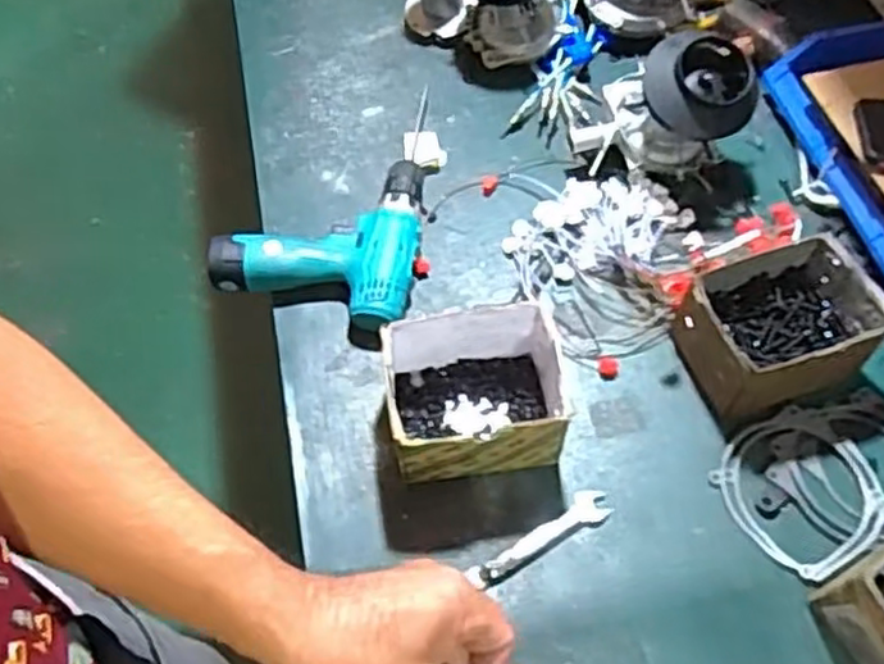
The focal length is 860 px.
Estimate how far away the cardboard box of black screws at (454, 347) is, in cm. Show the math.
Opposite edges: (384, 400), (568, 400)
Actual size ≈ 15.7 cm
Size in the image = 568 - 384 = 184 px
Depth = focal length · actual size / size in the image = 860 · 15.7 / 184 = 73.4 cm
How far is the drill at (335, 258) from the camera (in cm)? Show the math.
Opposite edges: (214, 288), (435, 136)
Actual size ≈ 27.6 cm
Size in the image = √((435 - 214)² + (288 - 136)²) = 268 px
Depth = focal length · actual size / size in the image = 860 · 27.6 / 268 = 88.6 cm
